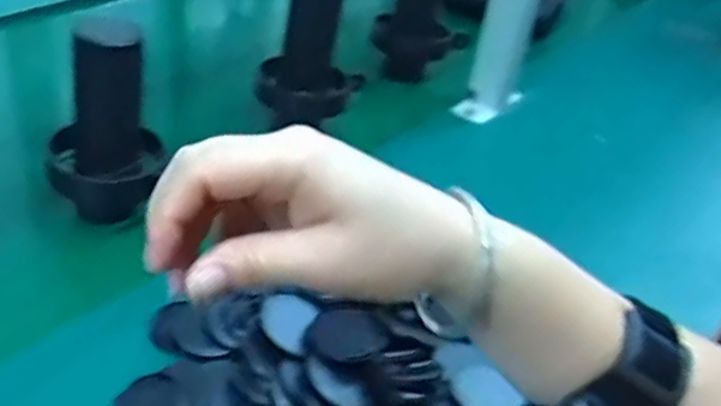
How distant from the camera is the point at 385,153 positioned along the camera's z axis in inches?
42.68

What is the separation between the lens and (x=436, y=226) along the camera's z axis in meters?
0.301

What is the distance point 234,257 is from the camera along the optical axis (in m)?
0.282

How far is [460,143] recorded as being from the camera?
1073 millimetres

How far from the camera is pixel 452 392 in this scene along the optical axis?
0.503 meters

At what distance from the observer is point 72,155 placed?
2.013 ft

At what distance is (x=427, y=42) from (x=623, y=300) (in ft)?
2.126

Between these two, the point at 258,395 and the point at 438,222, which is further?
the point at 258,395

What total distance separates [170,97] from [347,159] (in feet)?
3.468

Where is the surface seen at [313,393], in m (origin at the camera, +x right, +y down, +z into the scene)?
(-0.029, 0.116, 0.462)

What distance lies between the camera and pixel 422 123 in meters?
1.041

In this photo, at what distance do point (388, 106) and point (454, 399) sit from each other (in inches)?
22.94

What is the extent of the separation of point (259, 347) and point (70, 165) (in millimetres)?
245

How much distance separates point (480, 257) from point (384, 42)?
694mm

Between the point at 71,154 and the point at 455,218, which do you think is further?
the point at 71,154

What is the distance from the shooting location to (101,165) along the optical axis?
61.8 centimetres

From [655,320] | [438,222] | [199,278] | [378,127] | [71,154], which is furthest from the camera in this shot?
[378,127]

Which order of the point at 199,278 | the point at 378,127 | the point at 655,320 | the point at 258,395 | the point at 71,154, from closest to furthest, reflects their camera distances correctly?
the point at 199,278 → the point at 655,320 → the point at 258,395 → the point at 71,154 → the point at 378,127

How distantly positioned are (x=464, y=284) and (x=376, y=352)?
7.90 inches

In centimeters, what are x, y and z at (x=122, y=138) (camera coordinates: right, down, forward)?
(-19.6, -5.3, 62.2)

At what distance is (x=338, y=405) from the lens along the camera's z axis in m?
0.463

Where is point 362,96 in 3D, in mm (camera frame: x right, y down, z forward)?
(2, -140, 1018)
